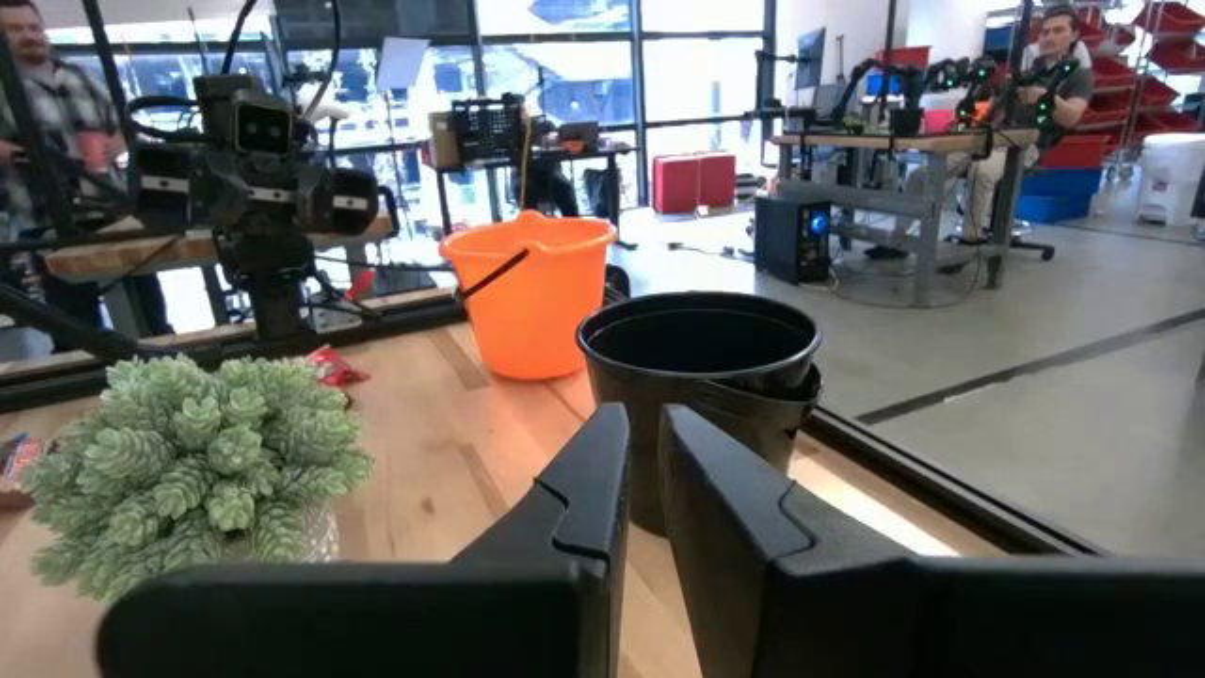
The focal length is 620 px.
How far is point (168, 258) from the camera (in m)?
1.553
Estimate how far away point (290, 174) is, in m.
0.530
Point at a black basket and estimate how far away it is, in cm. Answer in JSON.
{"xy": [486, 119], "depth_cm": 340.5}
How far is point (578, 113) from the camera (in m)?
3.833
